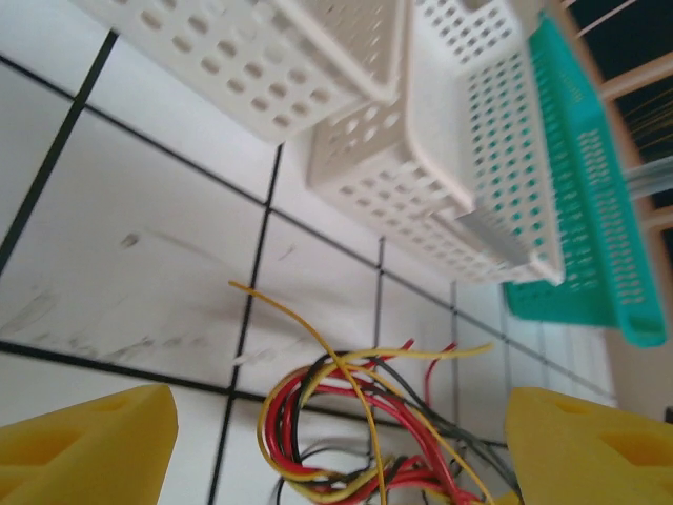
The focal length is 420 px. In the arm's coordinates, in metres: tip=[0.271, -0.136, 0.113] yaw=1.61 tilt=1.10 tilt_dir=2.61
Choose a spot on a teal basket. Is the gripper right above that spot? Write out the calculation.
Teal basket: at (608, 289)
Going straight down, the gripper lands at: (141, 412)
Offset right in the picture ≈ 0.329 m
Offset up in the picture ≈ 0.101 m
Picture right, in the arm's axes = (cos(yaw), sin(yaw)) = (cos(1.61), sin(1.61)) = (-0.039, 0.999)
Picture up, in the arm's axes = (-sin(yaw), cos(yaw)) = (-0.999, -0.039)
Move = offset right × picture right + offset up × picture up = 0.329 × (-0.039, 0.999) + 0.101 × (-0.999, -0.039) = (-0.114, 0.325) m
New position = tip + move = (0.271, -0.136) + (-0.114, 0.325) = (0.157, 0.189) m
Distance to move = √((-0.114)² + 0.325²) = 0.344 m
Lined up (within 0.02 m)? 0.344 ≥ 0.02, so no
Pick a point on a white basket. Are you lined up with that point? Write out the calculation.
White basket: at (416, 167)
Going straight down, the gripper lands at: (141, 412)
Offset right in the picture ≈ 0.086 m
Offset up in the picture ≈ 0.118 m
Picture right, in the arm's axes = (cos(yaw), sin(yaw)) = (cos(1.61), sin(1.61)) = (-0.039, 0.999)
Picture up, in the arm's axes = (-sin(yaw), cos(yaw)) = (-0.999, -0.039)
Move = offset right × picture right + offset up × picture up = 0.086 × (-0.039, 0.999) + 0.118 × (-0.999, -0.039) = (-0.121, 0.081) m
New position = tip + move = (0.271, -0.136) + (-0.121, 0.081) = (0.150, -0.055) m
Distance to move = √((-0.121)² + 0.081²) = 0.146 m
Lined up (within 0.02 m)? 0.146 ≥ 0.02, so no
